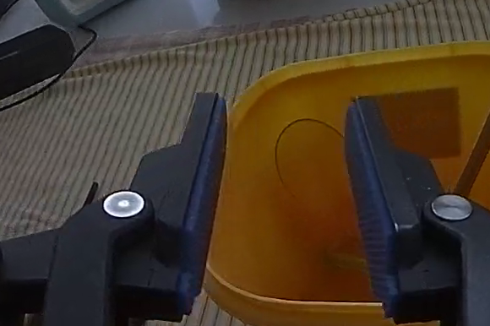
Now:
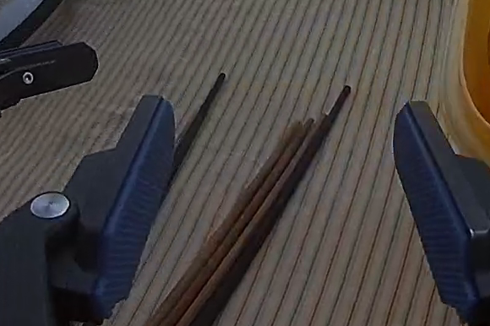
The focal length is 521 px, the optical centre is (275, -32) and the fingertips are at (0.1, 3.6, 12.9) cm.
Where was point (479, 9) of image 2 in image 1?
[247, 139]
